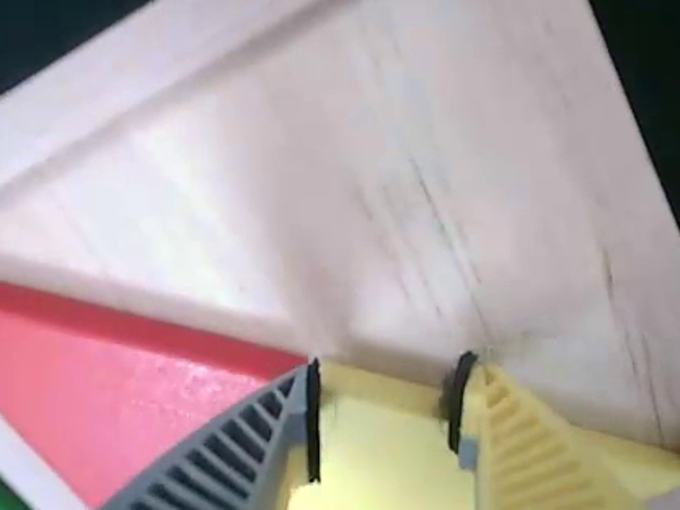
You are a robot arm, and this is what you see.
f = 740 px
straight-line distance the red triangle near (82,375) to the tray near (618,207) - 90 millimeters.
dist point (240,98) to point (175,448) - 51 millimeters.
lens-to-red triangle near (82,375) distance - 124 millimeters.
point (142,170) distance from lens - 115 millimeters.
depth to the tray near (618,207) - 113 millimeters.
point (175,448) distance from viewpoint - 102 millimeters.
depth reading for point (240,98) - 110 millimeters.
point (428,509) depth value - 136 millimeters.
